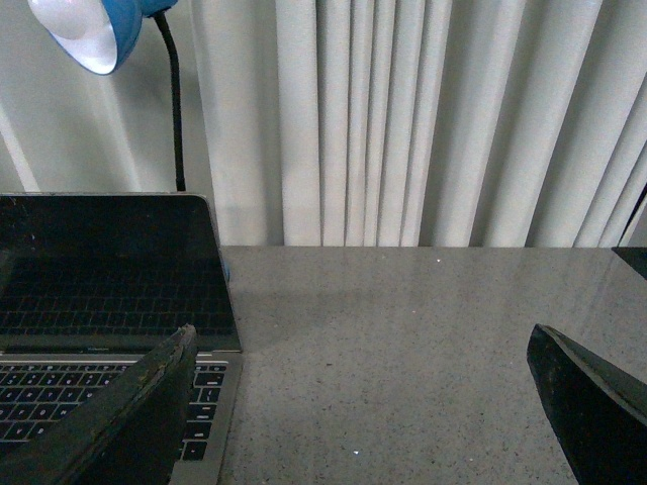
Ranking pixel column 281, row 434 and pixel column 81, row 345 by distance from the camera, which comes out farther?
=> The more distant is pixel column 81, row 345.
How far off is pixel column 147, row 383 from whoever took this picture, in cm?
=> Looks like 7.5 cm.
Camera-to-pixel column 438, row 214 range, in cm?
=> It's roughly 63.8 cm from the lens.
